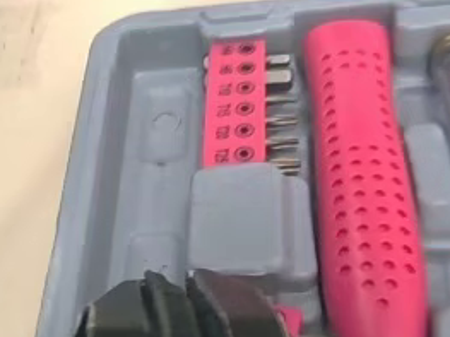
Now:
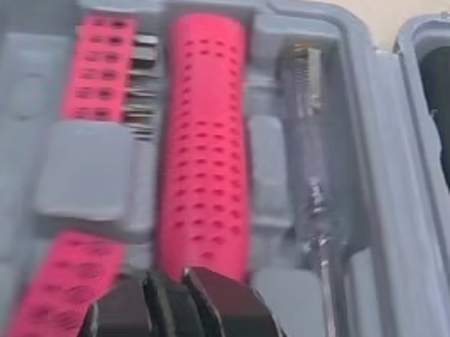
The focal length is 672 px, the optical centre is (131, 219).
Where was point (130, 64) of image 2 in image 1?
[266, 91]
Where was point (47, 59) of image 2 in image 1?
[177, 94]
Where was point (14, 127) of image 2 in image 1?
[155, 174]
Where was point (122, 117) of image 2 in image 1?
[266, 153]
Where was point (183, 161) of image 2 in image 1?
[340, 195]
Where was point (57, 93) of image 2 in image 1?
[193, 133]
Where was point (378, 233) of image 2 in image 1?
out of view
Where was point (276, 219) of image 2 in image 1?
out of view
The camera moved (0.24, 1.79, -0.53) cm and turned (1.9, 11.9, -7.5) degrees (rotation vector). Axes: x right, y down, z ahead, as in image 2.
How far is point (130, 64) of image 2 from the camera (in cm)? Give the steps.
Same point in image 1: (266, 91)
Lens distortion: small
With the camera's turn undone = (266, 91) rotated by (-1.9, -11.9, 7.5) degrees = (138, 126)
Parallax in y = 126 - 64 = 62 px
Pixels from centre = 126 - 219 = -93 px
Depth = (focal length × move down - pixels from centre × move ahead) / parallax = (672 × 1.79 - (-93) × (-0.53)) / 62 = (1202.88 - 49.29) / 62 = 1153.59 / 62 = 18.6 cm
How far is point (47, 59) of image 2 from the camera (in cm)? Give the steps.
Same point in image 1: (177, 94)
Lens distortion: small
With the camera's turn undone = (177, 94) rotated by (-1.9, -11.9, 7.5) degrees = (52, 114)
Parallax in y = 114 - 59 = 55 px
Pixels from centre = 114 - 219 = -105 px
Depth = (focal length × move down - pixels from centre × move ahead) / parallax = (672 × 1.79 - (-105) × (-0.53)) / 55 = (1202.88 - 55.65) / 55 = 1147.23 / 55 = 20.9 cm
